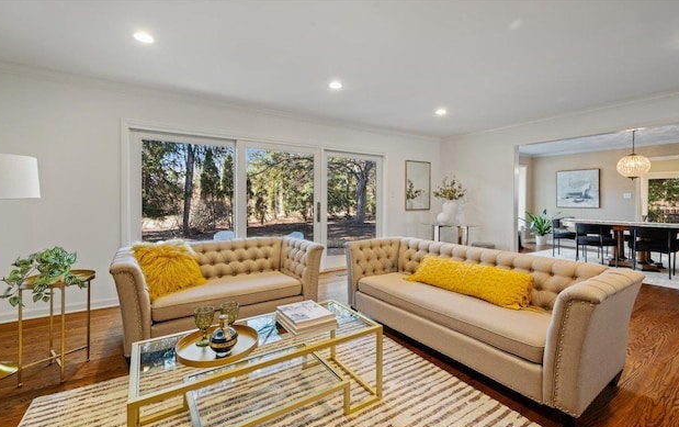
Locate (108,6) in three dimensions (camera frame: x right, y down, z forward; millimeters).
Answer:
(-1506, -1348, 2057)

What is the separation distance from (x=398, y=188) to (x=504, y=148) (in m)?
1.84

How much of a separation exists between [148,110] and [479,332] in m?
3.90

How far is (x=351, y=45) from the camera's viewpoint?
102 inches

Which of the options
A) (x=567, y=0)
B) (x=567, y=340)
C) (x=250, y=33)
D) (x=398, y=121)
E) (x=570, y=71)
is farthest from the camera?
(x=398, y=121)

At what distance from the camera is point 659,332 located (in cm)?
284

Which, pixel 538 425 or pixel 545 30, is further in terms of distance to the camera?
pixel 545 30

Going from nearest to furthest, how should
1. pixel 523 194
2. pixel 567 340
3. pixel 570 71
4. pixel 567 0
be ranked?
pixel 567 340, pixel 567 0, pixel 570 71, pixel 523 194

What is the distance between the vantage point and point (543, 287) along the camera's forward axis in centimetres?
221

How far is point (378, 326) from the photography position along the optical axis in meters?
1.85

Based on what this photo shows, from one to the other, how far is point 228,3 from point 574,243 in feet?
29.2

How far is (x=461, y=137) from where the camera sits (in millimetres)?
6017

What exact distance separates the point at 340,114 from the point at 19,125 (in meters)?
3.52

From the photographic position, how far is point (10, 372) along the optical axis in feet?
6.74

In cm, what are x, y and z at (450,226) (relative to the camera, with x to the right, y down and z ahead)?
(199, 24, 575)

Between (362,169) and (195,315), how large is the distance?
13.7 ft

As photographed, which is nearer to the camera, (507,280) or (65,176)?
(507,280)

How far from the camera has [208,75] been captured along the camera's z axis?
316cm

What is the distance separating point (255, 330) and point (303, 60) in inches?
90.5

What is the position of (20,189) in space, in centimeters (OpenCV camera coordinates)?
(-200, -15, 197)

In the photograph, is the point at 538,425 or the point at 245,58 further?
the point at 245,58

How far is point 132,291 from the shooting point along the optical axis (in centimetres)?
215

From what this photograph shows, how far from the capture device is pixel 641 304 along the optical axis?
3.59 m
